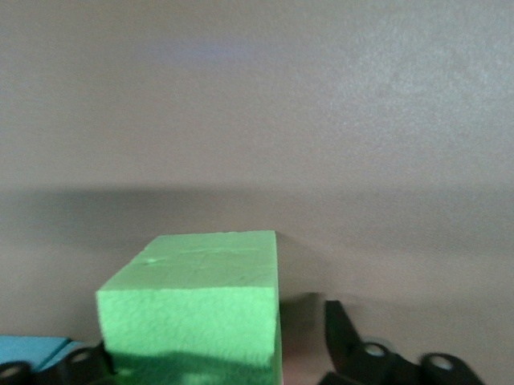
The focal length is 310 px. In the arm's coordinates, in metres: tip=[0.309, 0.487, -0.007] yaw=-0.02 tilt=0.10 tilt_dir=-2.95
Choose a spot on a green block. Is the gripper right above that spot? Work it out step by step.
Green block: at (188, 313)
Going straight down, the gripper lands at: (238, 306)
Offset right in the picture ≈ -0.007 m
Offset up in the picture ≈ 0.028 m (measured parallel to the ground, though from here the point appears below the landing spot)
Picture right, in the arm's axes = (cos(yaw), sin(yaw)) = (cos(-0.02), sin(-0.02)) = (1.000, -0.020)
Picture up, in the arm's axes = (-sin(yaw), cos(yaw)) = (0.020, 1.000)
Move = offset right · picture right + offset up · picture up = -0.007 · (1.000, -0.020) + 0.028 · (0.020, 1.000) = (-0.006, 0.028) m
New position = tip + move = (0.309, 0.487) + (-0.006, 0.028) = (0.303, 0.515) m
Distance to move = √((-0.006)² + 0.028²) = 0.029 m
Lined up (within 0.02 m)? 0.029 ≥ 0.02, so no
